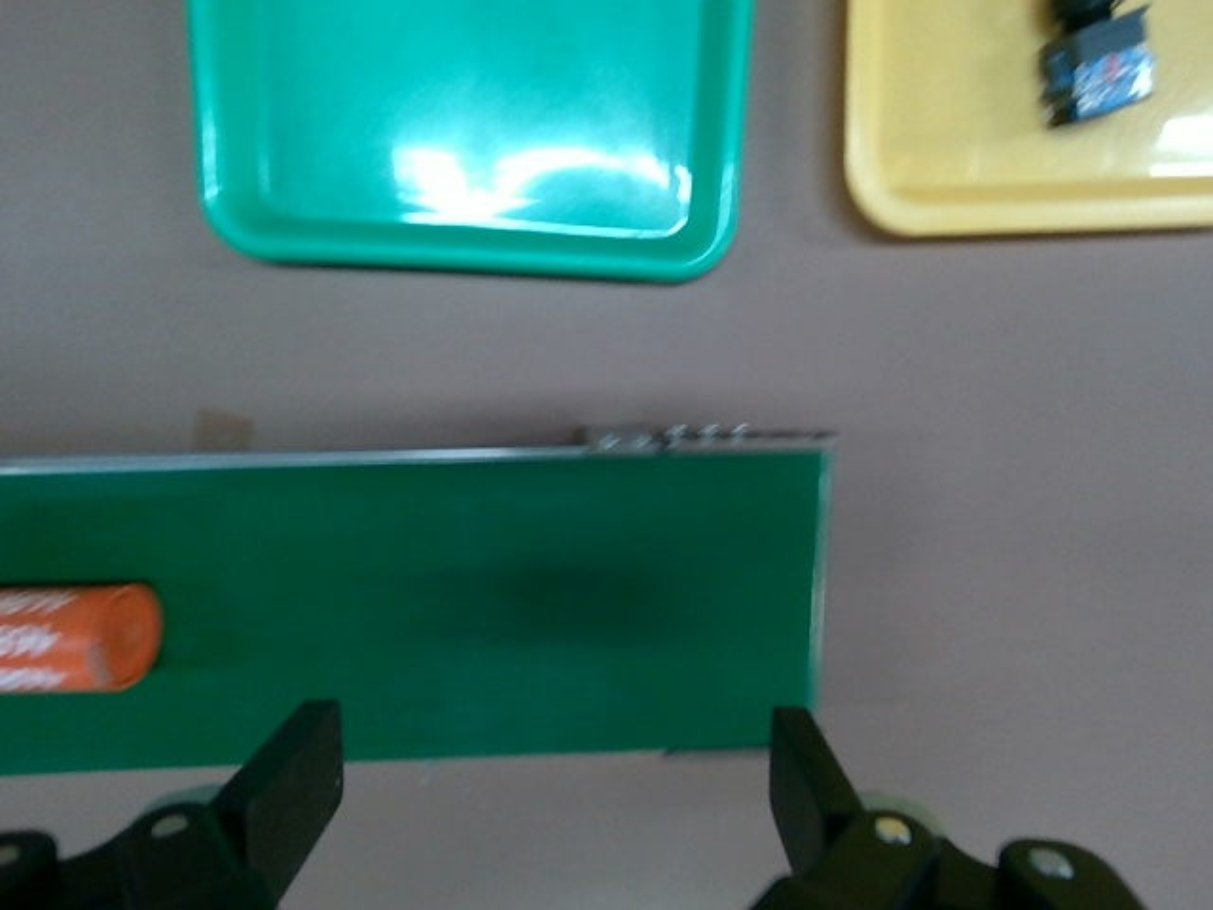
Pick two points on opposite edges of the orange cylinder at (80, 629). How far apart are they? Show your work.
True size ≈ 4.2 cm
Endpoints: (80, 589), (82, 691)
Size in the image = √((82 - 80)² + (691 - 589)²) = 102 px
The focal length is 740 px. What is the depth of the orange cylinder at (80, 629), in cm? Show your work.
Distance = focal length · true size / size in the image = 740 · 4.2 / 102 = 30.5 cm
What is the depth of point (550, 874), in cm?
45.5
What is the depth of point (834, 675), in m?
0.433
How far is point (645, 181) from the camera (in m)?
0.368
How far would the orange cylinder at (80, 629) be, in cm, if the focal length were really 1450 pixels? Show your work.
Distance = focal length · true size / size in the image = 1450 · 4.2 / 102 = 59.7 cm
